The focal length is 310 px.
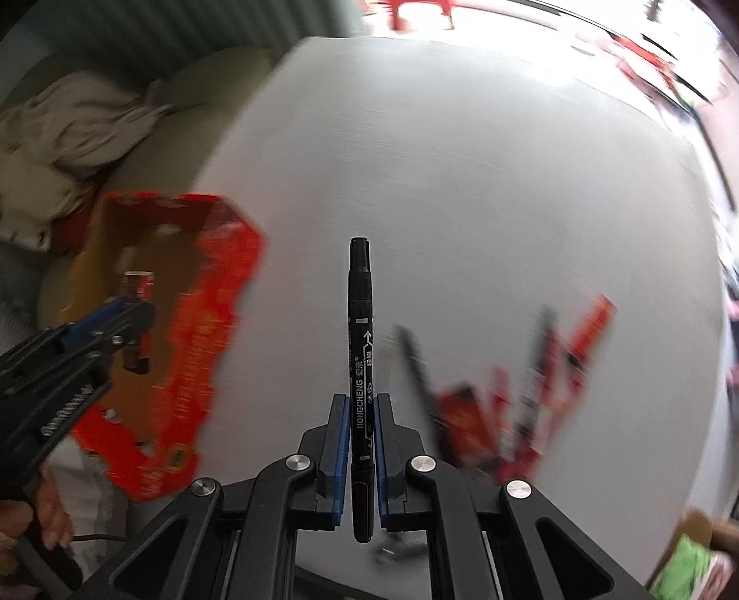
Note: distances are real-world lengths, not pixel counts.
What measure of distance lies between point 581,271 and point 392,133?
25.3 centimetres

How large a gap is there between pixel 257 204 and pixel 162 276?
0.15 meters

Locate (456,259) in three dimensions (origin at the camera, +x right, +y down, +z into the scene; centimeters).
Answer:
(7.9, -3.7, 27.1)

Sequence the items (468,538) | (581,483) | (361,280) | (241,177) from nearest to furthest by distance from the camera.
1. (468,538)
2. (361,280)
3. (581,483)
4. (241,177)

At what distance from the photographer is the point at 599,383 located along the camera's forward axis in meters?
0.22

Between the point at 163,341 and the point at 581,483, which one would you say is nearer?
the point at 581,483

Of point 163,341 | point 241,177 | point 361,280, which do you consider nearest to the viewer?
point 361,280

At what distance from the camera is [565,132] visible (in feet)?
0.96

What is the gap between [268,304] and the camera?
288mm

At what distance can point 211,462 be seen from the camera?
254 millimetres

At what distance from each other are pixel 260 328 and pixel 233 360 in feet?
0.14

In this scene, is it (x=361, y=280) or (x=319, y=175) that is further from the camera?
(x=319, y=175)

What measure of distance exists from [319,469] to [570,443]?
0.25 m

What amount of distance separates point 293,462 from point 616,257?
343 millimetres

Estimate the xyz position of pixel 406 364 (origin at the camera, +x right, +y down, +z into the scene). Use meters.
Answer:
(0.032, 0.054, 0.254)

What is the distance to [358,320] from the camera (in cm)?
10.9

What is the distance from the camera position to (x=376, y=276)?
27.8 centimetres

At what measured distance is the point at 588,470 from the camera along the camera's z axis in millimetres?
199

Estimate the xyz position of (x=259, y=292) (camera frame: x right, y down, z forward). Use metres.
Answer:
(-0.109, -0.009, 0.293)

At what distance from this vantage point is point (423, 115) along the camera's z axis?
12.79 inches

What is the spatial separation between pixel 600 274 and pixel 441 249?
16.8 cm

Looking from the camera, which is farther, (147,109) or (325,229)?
(147,109)

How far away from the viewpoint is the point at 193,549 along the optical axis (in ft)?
0.12
